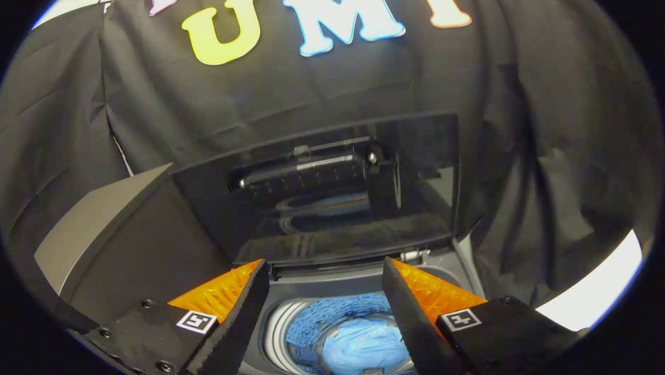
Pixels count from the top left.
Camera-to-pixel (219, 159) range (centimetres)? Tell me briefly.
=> Somewhere near 26.0 centimeters.
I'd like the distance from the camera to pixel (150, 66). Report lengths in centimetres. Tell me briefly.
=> 57.9 centimeters.
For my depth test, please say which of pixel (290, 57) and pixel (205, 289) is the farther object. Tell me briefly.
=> Pixel (290, 57) is more distant.
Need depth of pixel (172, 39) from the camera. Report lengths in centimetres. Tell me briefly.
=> The depth is 55.4 centimeters.
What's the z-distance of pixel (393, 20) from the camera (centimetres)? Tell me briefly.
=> Close to 52.6 centimeters.
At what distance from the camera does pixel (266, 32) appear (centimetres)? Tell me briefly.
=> 59.2 centimeters from the camera.
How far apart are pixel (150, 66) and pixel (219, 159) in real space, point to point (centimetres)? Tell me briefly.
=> Around 83.0 centimeters, point to point.
